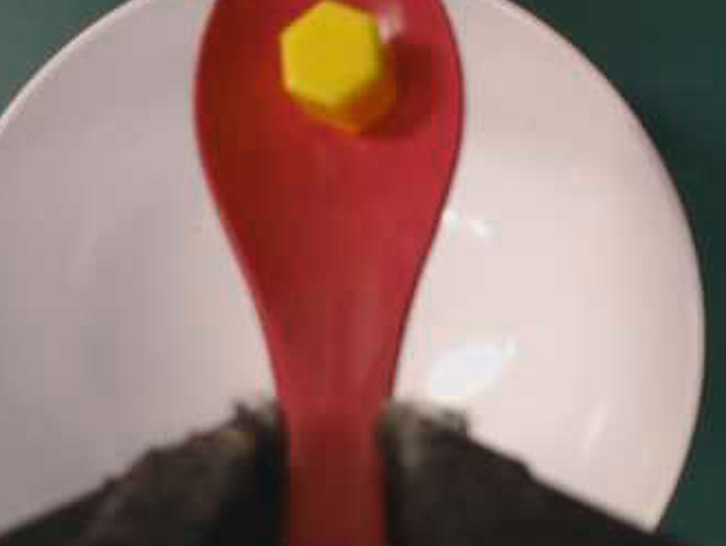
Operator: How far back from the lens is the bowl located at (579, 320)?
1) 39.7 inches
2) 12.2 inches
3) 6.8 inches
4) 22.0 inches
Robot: 2
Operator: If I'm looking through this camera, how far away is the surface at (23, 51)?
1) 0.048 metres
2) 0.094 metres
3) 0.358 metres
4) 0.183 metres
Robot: 3
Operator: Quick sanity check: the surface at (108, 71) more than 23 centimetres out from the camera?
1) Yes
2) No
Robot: 1
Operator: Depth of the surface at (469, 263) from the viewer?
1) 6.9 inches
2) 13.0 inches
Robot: 2
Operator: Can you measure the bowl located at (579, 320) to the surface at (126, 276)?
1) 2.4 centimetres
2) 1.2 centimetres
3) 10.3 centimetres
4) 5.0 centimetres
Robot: 3
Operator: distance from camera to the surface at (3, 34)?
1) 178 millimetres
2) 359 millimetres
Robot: 2
